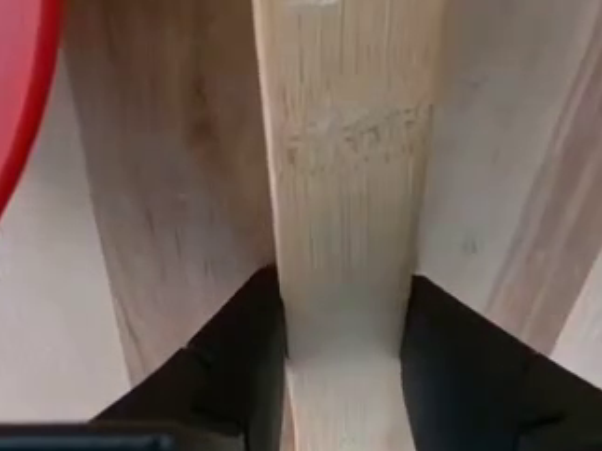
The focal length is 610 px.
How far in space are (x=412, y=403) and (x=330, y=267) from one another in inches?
1.04

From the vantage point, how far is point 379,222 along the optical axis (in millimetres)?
83

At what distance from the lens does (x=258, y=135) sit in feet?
0.30

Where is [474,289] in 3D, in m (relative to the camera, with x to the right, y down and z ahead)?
(0.030, 0.011, 0.105)

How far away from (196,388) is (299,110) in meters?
0.03

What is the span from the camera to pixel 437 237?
0.10m

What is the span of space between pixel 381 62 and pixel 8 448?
5.2 cm

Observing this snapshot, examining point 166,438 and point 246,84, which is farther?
point 246,84

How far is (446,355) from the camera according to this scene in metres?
0.08

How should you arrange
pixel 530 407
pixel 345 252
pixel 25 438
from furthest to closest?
pixel 345 252
pixel 530 407
pixel 25 438

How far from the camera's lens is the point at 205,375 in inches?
2.76

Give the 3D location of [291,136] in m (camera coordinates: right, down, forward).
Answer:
(-0.001, -0.011, 0.073)

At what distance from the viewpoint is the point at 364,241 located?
84 mm

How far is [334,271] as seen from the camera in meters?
0.09

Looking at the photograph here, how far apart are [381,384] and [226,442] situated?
5.4 cm

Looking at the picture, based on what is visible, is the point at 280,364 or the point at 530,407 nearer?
the point at 530,407

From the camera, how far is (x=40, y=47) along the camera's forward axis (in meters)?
0.07

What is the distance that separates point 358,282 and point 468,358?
0.066 ft

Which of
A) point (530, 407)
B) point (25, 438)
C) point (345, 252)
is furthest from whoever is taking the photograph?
point (345, 252)

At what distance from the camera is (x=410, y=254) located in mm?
87

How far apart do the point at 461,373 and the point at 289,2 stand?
0.05 metres

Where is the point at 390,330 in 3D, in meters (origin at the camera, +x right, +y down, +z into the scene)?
(0.014, 0.017, 0.097)

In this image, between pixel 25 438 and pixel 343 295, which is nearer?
pixel 25 438
